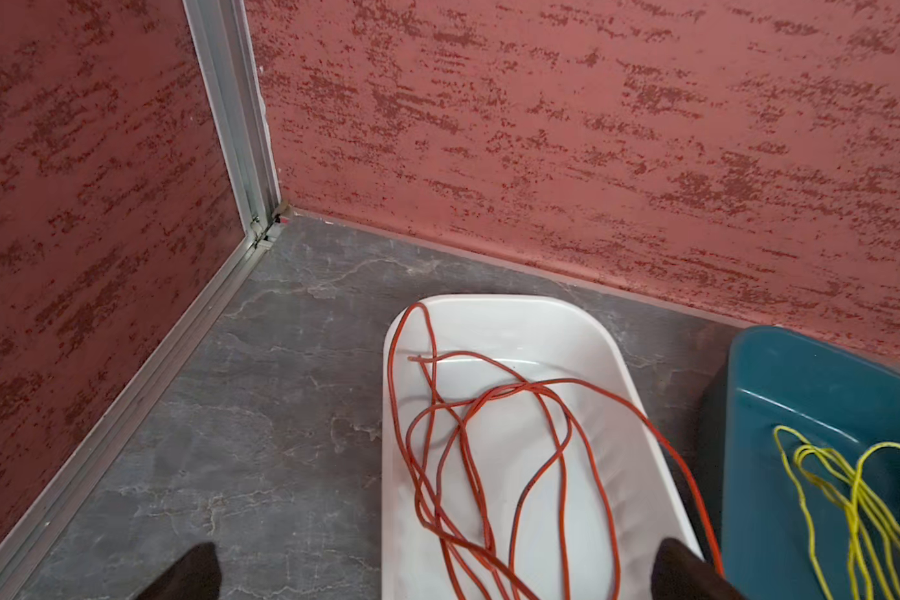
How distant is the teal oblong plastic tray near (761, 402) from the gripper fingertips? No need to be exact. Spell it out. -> thirty-eight centimetres
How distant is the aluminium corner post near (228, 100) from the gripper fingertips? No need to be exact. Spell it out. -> forty-two centimetres
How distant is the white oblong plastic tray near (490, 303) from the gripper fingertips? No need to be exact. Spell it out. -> twenty-four centimetres
